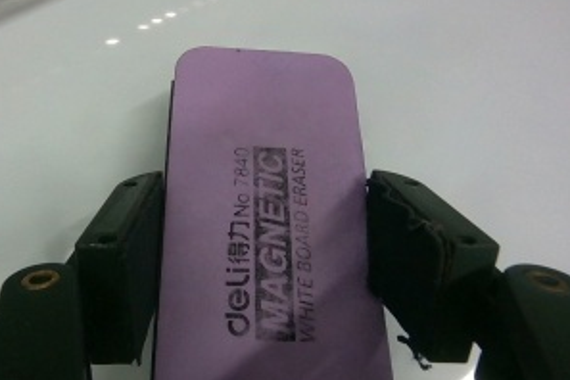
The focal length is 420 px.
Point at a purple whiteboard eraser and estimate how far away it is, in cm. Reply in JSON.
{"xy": [273, 338], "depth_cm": 7.9}
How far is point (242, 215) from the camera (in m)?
0.089
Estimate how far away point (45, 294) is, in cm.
6.3
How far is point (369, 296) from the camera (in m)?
0.085
